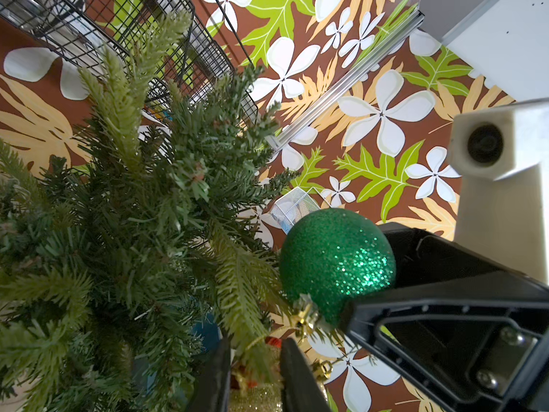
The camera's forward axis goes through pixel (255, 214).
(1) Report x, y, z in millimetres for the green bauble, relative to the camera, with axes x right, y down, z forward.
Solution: (36, 18, 106)
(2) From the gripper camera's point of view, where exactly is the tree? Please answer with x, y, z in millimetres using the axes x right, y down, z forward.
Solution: (-80, 19, 145)
